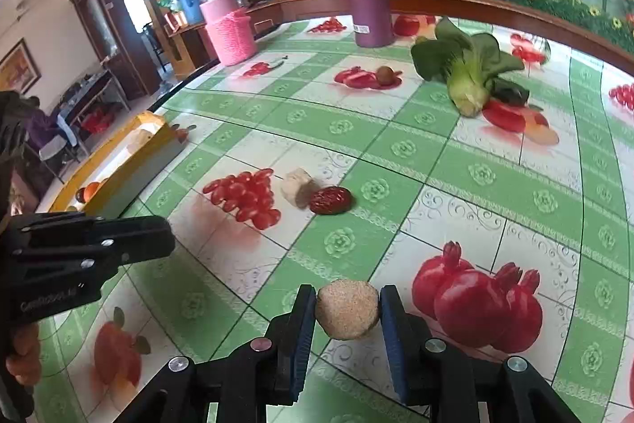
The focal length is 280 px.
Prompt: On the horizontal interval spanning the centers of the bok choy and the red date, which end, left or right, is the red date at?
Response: left

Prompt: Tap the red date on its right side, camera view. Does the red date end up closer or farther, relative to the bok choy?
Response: farther

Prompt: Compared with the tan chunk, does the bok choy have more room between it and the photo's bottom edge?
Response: yes

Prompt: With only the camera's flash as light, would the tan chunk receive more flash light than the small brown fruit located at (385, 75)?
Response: yes

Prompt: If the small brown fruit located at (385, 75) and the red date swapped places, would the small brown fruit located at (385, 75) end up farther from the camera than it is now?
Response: no

